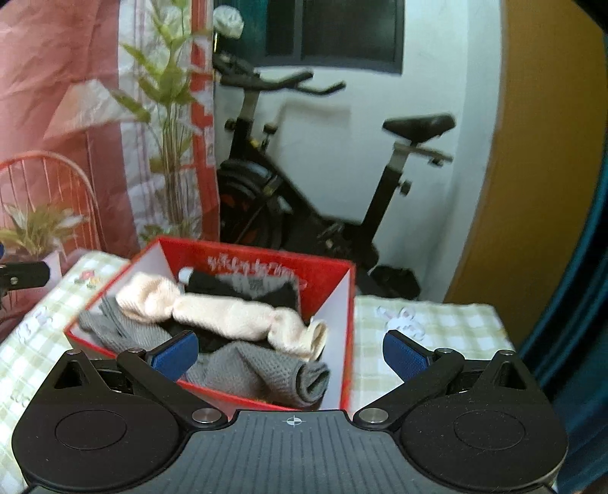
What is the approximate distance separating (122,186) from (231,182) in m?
0.51

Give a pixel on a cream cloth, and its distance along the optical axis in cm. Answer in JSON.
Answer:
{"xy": [224, 308], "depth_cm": 32.1}

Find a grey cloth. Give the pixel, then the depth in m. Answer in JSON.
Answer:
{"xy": [258, 369], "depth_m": 0.224}

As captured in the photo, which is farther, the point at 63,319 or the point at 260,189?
the point at 260,189

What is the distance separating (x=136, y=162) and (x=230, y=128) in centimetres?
46.7

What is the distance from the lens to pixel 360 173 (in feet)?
3.86

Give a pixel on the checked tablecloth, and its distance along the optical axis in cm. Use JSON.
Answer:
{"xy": [429, 323], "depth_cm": 46.1}

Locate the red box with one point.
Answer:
(334,304)

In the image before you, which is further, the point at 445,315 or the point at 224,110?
the point at 224,110

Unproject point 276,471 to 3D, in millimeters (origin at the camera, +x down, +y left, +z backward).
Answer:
(37, 3, -41)

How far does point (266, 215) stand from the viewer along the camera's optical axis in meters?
1.13

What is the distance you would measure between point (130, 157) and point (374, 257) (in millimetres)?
918

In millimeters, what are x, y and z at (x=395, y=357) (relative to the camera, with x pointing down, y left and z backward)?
(40, -47, -115)

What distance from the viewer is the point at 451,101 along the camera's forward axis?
862mm

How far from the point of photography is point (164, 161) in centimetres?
77.0

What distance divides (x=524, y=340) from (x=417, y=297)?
2.064ft

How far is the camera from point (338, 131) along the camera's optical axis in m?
1.12

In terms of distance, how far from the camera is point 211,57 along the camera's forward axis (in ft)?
2.47

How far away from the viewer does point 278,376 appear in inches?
8.28

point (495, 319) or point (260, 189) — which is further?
point (260, 189)

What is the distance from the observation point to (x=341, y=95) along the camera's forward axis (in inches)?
41.07
